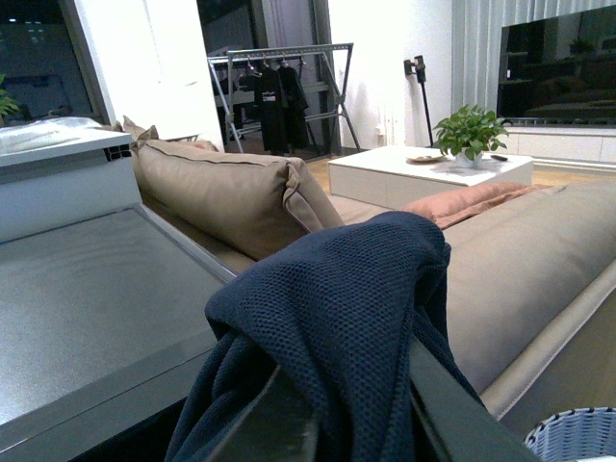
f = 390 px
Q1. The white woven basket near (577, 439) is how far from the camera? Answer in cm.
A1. 67.5 cm

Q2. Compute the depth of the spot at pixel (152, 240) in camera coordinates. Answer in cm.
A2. 45.7 cm

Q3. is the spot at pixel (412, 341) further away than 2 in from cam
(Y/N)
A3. Y

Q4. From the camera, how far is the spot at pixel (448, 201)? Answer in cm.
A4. 96.8 cm

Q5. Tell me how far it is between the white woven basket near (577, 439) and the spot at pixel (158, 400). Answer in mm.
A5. 781 mm

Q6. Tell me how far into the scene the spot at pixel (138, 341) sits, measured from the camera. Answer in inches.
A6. 10.2 in

